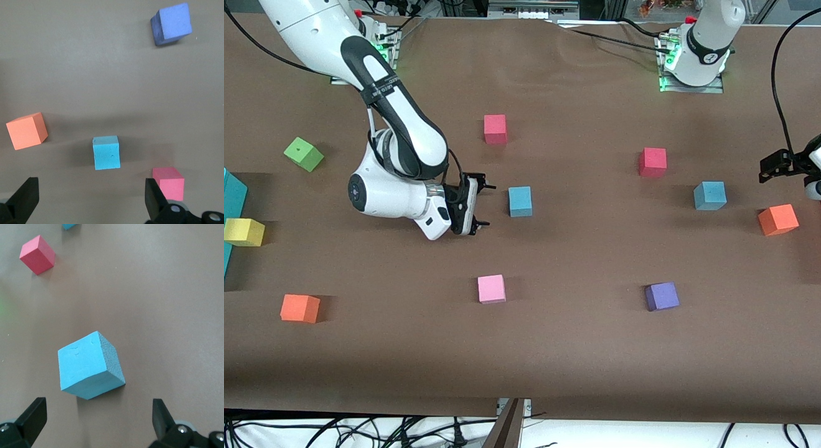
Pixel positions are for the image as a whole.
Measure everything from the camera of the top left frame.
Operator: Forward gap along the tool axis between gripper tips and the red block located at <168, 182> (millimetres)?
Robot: 249
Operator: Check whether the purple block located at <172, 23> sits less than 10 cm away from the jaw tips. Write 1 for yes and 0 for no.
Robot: 0
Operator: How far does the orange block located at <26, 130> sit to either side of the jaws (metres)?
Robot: left: 0.156
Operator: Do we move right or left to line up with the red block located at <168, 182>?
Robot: right
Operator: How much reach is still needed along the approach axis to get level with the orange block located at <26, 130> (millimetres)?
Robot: 223
